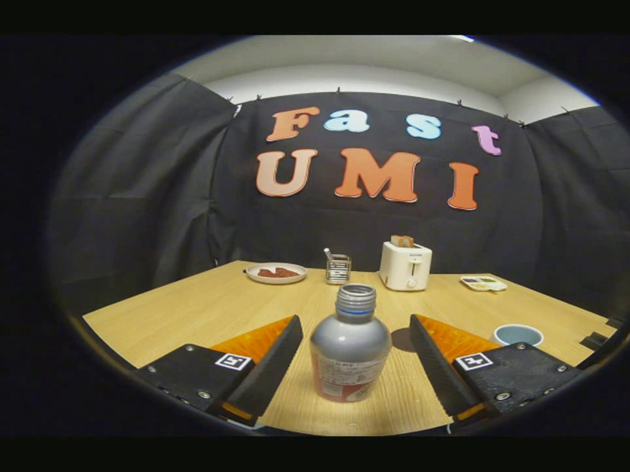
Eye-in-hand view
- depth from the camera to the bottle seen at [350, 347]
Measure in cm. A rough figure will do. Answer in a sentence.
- The estimated depth of the bottle seen at [350, 347] from the camera is 14 centimetres.
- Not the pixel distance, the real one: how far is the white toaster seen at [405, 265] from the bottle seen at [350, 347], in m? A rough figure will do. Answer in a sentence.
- The distance from the white toaster seen at [405, 265] to the bottle seen at [350, 347] is 0.51 metres.
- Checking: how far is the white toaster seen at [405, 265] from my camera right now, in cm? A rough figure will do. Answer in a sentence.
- From the lens, the white toaster seen at [405, 265] is about 58 centimetres away.
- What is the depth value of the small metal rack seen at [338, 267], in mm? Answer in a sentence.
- Looking through the camera, the small metal rack seen at [338, 267] is about 670 millimetres away.
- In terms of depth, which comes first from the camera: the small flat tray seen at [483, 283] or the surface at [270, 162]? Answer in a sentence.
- Looking at the small flat tray seen at [483, 283] and the surface at [270, 162], what sits nearer the lens is the small flat tray seen at [483, 283].
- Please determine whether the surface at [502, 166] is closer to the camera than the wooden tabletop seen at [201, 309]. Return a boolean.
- false
